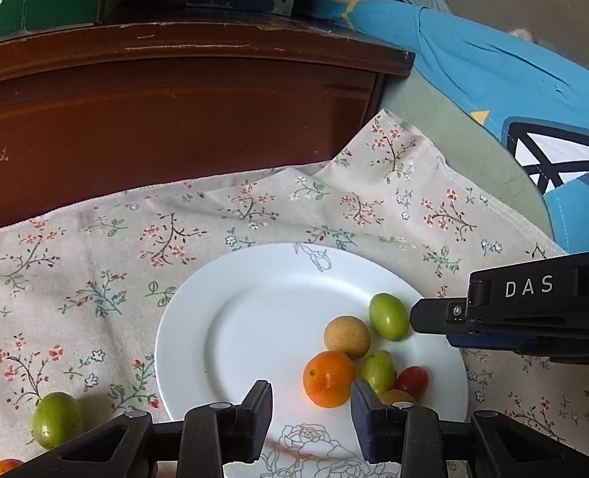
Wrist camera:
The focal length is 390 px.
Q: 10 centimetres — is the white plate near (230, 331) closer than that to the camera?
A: no
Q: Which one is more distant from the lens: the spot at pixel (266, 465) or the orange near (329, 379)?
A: the orange near (329, 379)
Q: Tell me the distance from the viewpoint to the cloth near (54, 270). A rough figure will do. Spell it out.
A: twenty-six centimetres
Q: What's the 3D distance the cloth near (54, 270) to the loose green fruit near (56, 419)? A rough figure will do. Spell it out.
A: fourteen centimetres
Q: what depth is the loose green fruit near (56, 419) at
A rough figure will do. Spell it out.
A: fifteen centimetres
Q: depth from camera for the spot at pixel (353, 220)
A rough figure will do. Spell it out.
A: thirty-eight centimetres
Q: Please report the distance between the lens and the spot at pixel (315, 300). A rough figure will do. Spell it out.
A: twenty-eight centimetres
